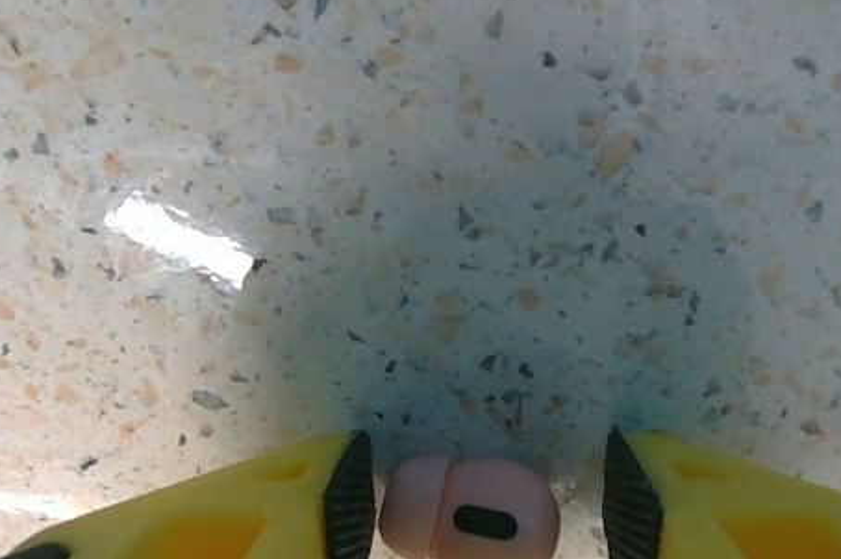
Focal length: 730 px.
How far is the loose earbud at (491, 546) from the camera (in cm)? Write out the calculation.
Physical size ≈ 2.0 cm
Endpoints: (389, 546), (554, 546)
Apparent size = 554 - 389 = 165 px
Depth = focal length · physical size / apparent size = 730 · 2.0 / 165 = 8.8 cm
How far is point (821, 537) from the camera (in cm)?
6.6
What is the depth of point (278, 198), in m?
0.085
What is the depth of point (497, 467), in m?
0.088
